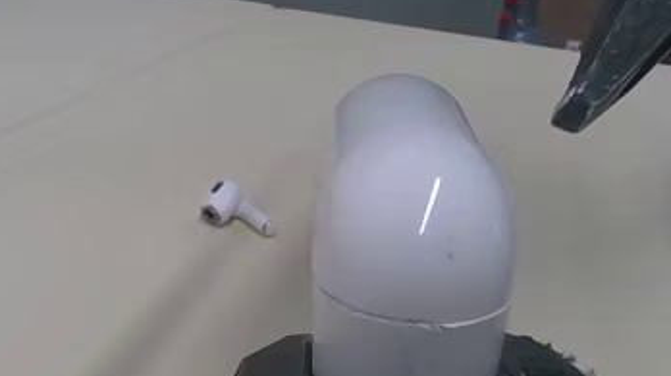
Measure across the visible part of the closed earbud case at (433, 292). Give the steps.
Real size: about 1.9 cm
Opposite edges: (315, 292), (509, 292)
Size in the image = 509 - 315 = 194 px
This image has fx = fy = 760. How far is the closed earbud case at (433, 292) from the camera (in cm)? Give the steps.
Depth = focal length * real size / size in the image = 760 * 1.9 / 194 = 7.4 cm
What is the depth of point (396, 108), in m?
0.083
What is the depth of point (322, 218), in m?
0.076
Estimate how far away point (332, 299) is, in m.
0.075
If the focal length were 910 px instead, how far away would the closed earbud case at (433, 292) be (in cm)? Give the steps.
Depth = focal length * real size / size in the image = 910 * 1.9 / 194 = 8.9 cm
